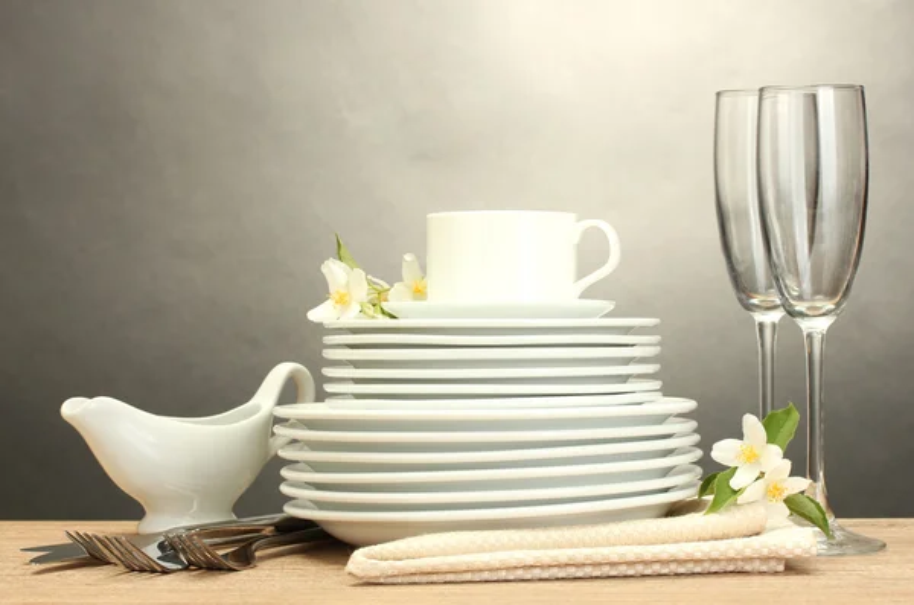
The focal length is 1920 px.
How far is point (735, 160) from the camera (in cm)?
108.4
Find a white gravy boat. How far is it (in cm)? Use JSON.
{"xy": [186, 451], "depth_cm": 104.5}
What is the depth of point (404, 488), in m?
0.961
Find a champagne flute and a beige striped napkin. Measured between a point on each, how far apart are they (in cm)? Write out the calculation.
Champagne flute: pixel (814, 236), depth ≈ 99.0 cm
Beige striped napkin: pixel (593, 552), depth ≈ 91.8 cm
Difference in the image plane ≈ 19.4 cm
Depth difference = 99.0 - 91.8 = 7.2 cm
Straight-line distance = √(difference in the image plane² + depth difference²) = √(19.4² + 7.2²) = 20.7 cm
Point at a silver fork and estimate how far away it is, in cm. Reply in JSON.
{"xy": [165, 549], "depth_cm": 97.2}
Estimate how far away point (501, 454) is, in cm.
94.9
